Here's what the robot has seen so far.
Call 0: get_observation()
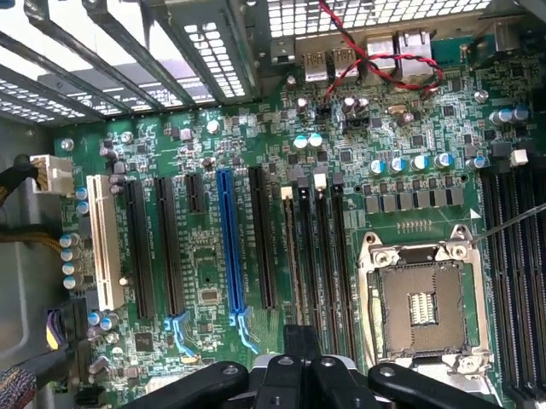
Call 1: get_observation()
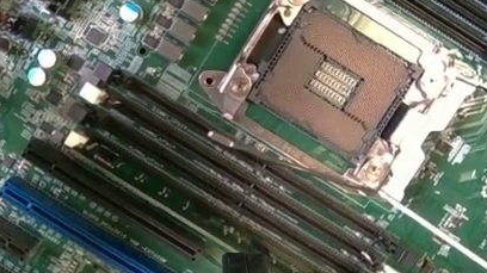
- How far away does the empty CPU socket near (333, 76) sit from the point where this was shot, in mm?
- 210 mm.
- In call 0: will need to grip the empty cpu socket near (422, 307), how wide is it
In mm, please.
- 47 mm.
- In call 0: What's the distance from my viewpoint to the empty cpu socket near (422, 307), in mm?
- 211 mm.
